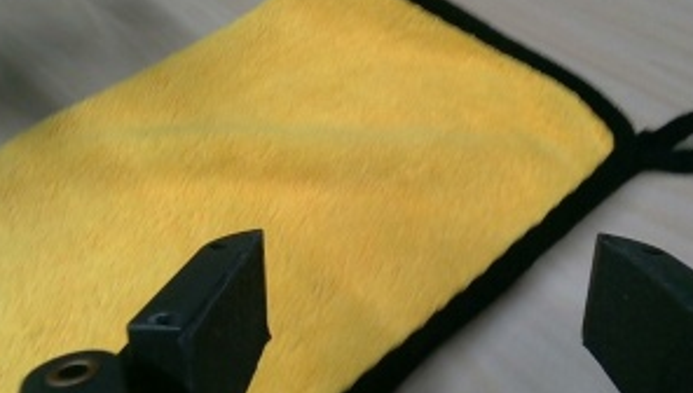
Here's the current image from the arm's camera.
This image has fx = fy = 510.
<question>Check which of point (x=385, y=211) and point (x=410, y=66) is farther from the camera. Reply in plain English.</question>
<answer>Probably point (x=410, y=66).</answer>
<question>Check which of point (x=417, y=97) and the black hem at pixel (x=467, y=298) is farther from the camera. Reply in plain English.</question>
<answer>Probably point (x=417, y=97).</answer>
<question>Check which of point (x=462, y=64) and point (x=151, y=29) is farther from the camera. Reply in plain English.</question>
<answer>Probably point (x=151, y=29).</answer>
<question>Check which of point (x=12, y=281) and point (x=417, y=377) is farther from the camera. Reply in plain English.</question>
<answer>Probably point (x=12, y=281).</answer>
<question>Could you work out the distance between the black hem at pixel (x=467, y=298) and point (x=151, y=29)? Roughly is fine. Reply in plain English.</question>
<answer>They're about 22 centimeters apart.</answer>
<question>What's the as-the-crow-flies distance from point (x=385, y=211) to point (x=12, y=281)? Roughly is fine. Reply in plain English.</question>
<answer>The distance is about 14 centimeters.</answer>
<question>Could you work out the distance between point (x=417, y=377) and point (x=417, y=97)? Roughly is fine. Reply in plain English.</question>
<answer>Close to 13 centimeters.</answer>
